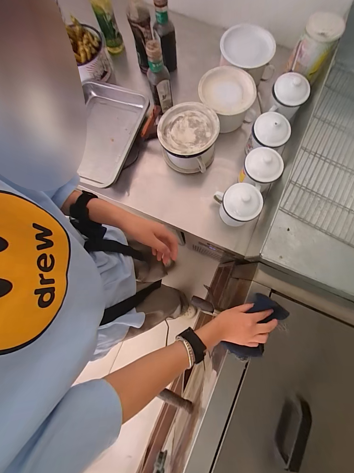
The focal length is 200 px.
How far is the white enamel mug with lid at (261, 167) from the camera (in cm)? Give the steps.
Opposite edges: (274, 149), (256, 187)
True span ≈ 12.4 cm
Span in the image = √((274 - 256)² + (187 - 149)²) = 42 px
Distance = focal length × true span / span in the image = 200 × 12.4 / 42 = 59.0 cm
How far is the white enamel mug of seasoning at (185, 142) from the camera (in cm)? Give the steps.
Opposite edges: (188, 101), (188, 174)
True span ≈ 22.5 cm
Span in the image = 174 - 101 = 73 px
Distance = focal length × true span / span in the image = 200 × 22.5 / 73 = 61.6 cm
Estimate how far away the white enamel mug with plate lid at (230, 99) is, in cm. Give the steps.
Opposite edges: (226, 65), (226, 133)
True span ≈ 22.3 cm
Span in the image = 133 - 65 = 68 px
Distance = focal length × true span / span in the image = 200 × 22.3 / 68 = 65.6 cm
